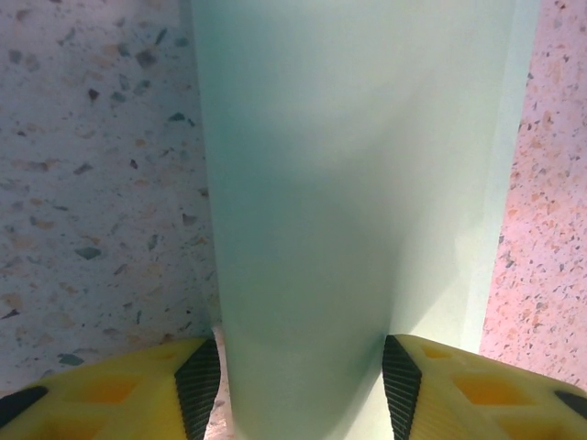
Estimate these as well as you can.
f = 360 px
- Which is more close to camera, pixel (427, 171) or pixel (224, 53)?
= pixel (224, 53)
- Which is nearer in depth, pixel (77, 338) or pixel (538, 284)?
= pixel (77, 338)
- Distance of pixel (279, 330) from camera < 70 mm? Answer yes or no.
= No
- Depth to pixel (403, 385), please. I need it in millimetres. Number only.
= 77
